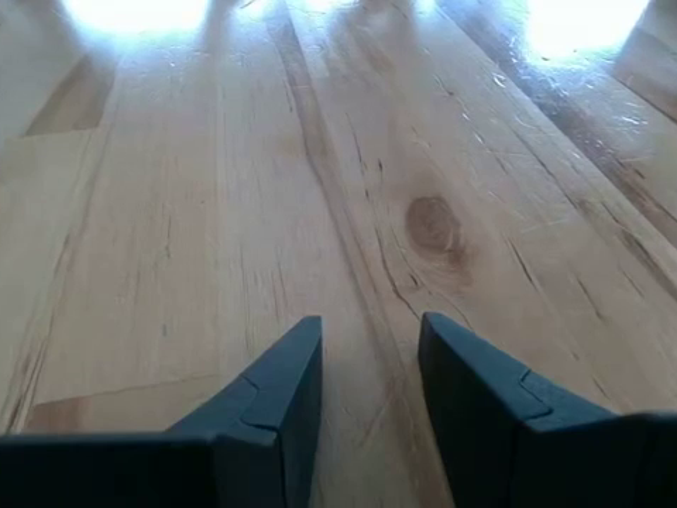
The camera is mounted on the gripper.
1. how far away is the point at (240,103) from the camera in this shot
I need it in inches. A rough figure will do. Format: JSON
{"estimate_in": 8}
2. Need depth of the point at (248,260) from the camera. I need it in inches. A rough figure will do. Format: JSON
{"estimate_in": 6}
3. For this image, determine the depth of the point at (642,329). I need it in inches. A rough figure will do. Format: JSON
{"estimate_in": 5}
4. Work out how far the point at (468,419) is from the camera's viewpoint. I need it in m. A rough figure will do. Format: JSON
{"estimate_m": 0.07}
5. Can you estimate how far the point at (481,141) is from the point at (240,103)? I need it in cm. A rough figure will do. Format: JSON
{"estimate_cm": 11}
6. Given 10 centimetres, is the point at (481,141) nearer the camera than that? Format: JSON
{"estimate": false}
